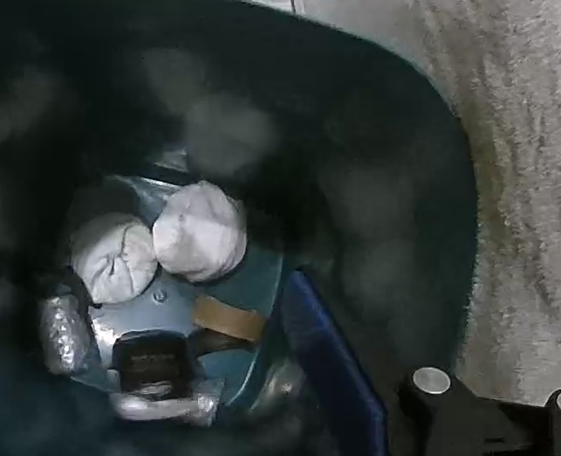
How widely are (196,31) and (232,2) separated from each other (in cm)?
2.7

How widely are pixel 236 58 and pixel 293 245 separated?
22.7 cm

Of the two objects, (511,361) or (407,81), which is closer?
(511,361)

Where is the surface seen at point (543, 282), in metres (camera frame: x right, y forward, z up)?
(0.069, 0.125, -0.016)

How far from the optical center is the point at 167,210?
1.335ft

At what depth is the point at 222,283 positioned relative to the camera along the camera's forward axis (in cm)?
42.2

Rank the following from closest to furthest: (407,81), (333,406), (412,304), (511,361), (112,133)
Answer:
(333,406)
(511,361)
(407,81)
(412,304)
(112,133)

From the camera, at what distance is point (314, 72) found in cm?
20.2

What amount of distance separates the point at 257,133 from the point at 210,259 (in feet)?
0.484

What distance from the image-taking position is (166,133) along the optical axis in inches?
12.46

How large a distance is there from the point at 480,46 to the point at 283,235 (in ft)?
0.975

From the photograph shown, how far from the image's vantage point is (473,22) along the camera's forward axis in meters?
0.144

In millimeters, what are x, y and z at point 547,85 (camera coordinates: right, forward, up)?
(69, 120, 31)

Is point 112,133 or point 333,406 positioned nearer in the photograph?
point 333,406

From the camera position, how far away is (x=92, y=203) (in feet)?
1.349

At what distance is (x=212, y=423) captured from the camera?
39.6 cm

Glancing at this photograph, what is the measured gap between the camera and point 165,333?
0.405m

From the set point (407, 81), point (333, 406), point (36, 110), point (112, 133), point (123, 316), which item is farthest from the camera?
point (123, 316)

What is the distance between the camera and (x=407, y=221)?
0.208 meters

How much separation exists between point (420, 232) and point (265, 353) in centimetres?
25.1

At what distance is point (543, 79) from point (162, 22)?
13.6 cm

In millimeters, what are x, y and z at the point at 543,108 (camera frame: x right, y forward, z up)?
(69, 122, 26)

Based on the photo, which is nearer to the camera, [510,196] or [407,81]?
[510,196]
